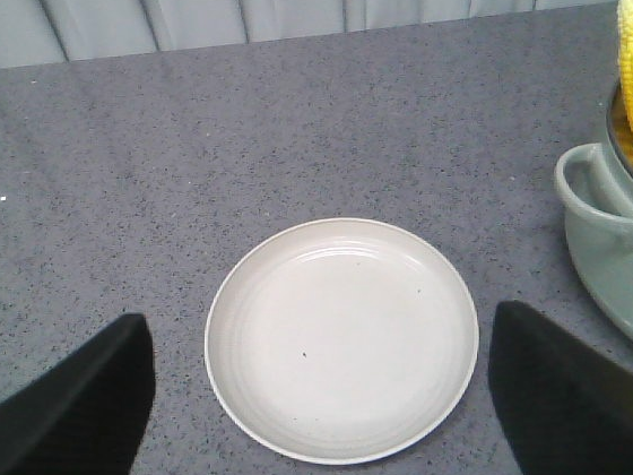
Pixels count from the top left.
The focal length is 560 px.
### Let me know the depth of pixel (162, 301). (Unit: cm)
I'd estimate 46.9 cm.

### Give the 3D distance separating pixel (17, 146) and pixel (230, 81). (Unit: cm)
24.7 cm or so.

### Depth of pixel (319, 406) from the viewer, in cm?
Looks like 38.8 cm.

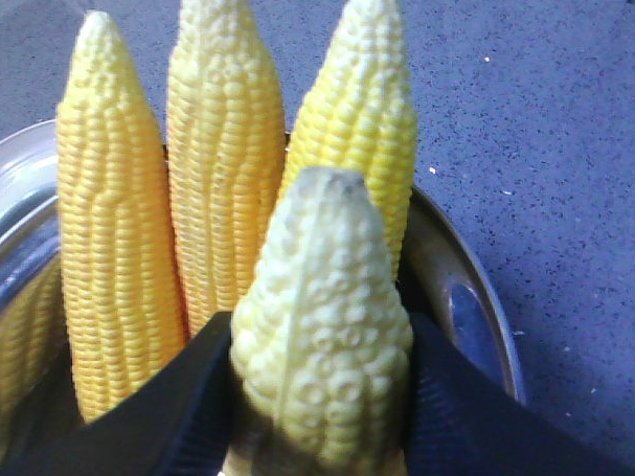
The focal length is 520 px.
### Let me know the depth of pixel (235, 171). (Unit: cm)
I'd estimate 18.2 cm.

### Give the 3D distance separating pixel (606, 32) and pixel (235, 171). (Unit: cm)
36.5 cm or so.

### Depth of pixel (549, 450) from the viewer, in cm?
Looks like 6.9 cm.

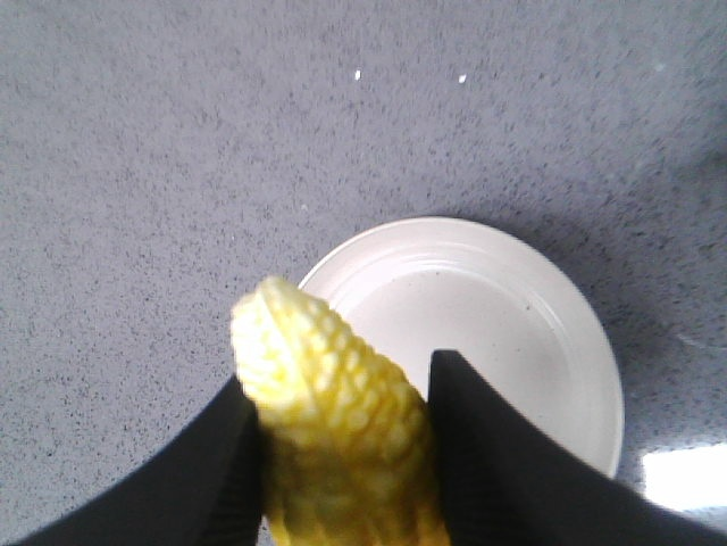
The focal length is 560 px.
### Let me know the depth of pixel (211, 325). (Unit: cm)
I'd estimate 39.5 cm.

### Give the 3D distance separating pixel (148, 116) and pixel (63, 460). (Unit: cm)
27.0 cm or so.

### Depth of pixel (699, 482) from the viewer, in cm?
Looks like 27.8 cm.

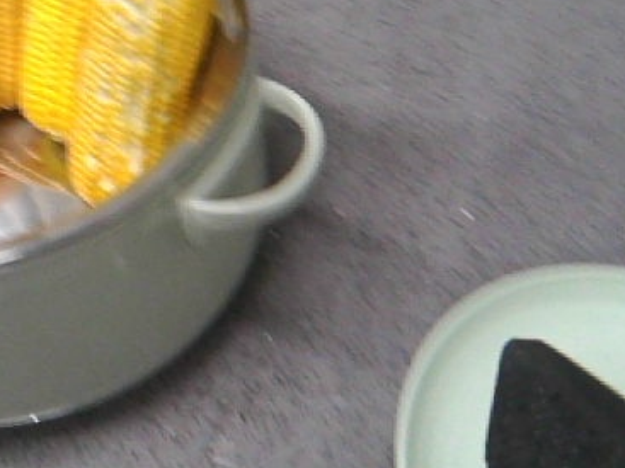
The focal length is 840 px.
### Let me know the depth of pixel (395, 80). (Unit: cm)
I'd estimate 52.2 cm.

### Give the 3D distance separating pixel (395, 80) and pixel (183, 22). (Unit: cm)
22.2 cm or so.

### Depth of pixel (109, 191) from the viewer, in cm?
Looks like 35.8 cm.

